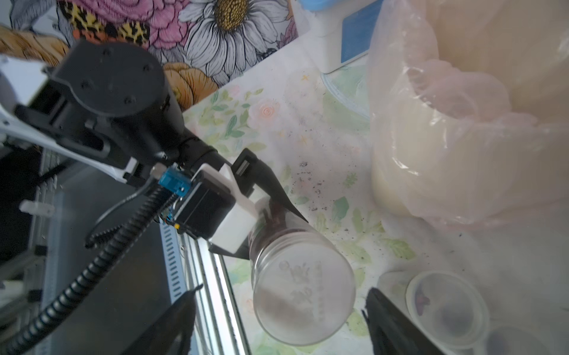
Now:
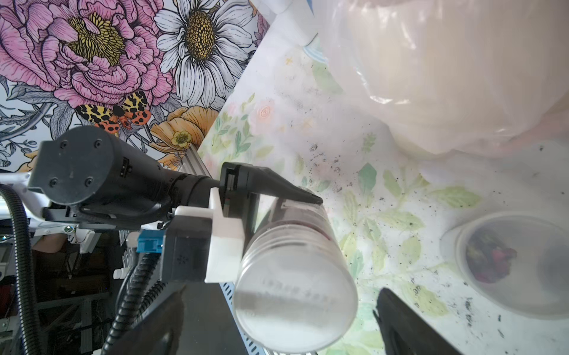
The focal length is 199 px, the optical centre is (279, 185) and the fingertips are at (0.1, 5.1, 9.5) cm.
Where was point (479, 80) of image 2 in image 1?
[467, 184]
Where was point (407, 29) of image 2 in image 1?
[446, 133]
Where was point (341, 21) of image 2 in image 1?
[402, 100]
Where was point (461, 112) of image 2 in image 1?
[445, 197]
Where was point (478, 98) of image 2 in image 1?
[459, 193]
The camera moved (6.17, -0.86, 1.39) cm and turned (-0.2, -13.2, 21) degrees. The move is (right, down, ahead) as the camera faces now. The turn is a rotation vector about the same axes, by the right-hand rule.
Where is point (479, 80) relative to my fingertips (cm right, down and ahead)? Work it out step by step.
Match in image 1: (467, 184)
Lens distortion: small
With the camera's turn undone = (467, 184) rotated by (0.2, 13.2, -21) degrees = (560, 85)
Disparity in x = 560 - 479 = 81 px
Pixels from centre = 560 - 279 = 281 px
Depth = (focal length · move right - pixels from centre · move ahead) / disparity = (199 · 6.17 - 281 · 1.39) / 81 = (1227.83 - 390.59) / 81 = 837.24 / 81 = 10.3 cm
Right of the camera ≈ 10.4 cm
Down from the camera ≈ -5.1 cm
From the fingertips = (right, down, depth) - fingertips = (10.4, -5.1, 10.3) - (0.1, 5.1, 9.5) = (10.3, -10.2, 0.8) cm
Is that point where the fingertips would close? no
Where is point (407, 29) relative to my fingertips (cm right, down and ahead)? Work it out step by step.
Match in image 1: (446, 133)
Lens distortion: small
With the camera's turn undone = (446, 133) rotated by (0.2, 13.2, -21) degrees = (502, 38)
Disparity in x = 502 - 407 = 95 px
Pixels from centre = 502 - 279 = 223 px
Depth = (focal length · move right - pixels from centre · move ahead) / disparity = (199 · 6.17 - 223 · 1.39) / 95 = (1227.83 - 309.97) / 95 = 917.86 / 95 = 9.7 cm
Right of the camera ≈ 6.2 cm
Down from the camera ≈ -7.1 cm
From the fingertips = (right, down, depth) - fingertips = (6.2, -7.1, 9.7) - (0.1, 5.1, 9.5) = (6.1, -12.2, 0.2) cm
Is that point where the fingertips would close? no
